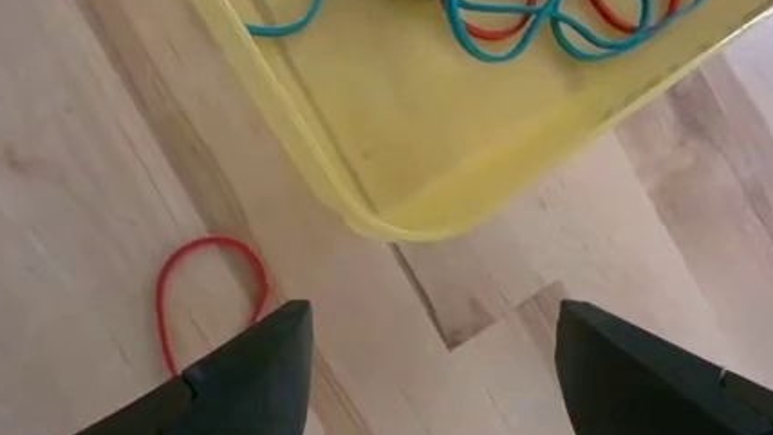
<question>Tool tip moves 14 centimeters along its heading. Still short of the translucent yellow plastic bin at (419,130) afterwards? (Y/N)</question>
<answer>N</answer>
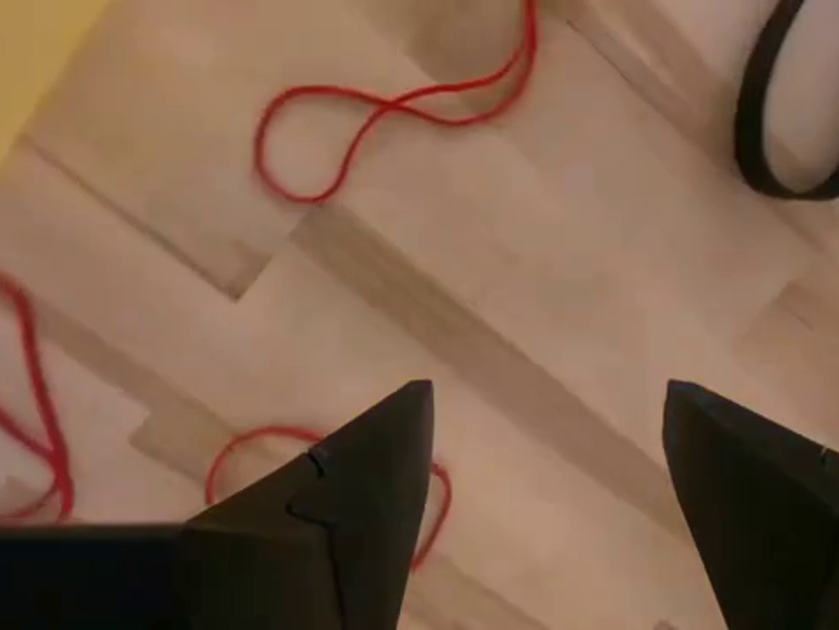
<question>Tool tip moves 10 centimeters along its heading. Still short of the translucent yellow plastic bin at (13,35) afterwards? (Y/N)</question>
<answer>N</answer>
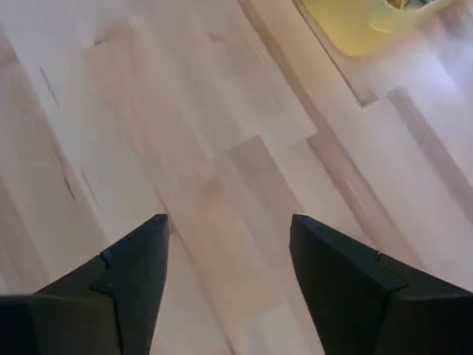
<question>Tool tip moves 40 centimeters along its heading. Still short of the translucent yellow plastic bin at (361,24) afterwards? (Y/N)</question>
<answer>N</answer>
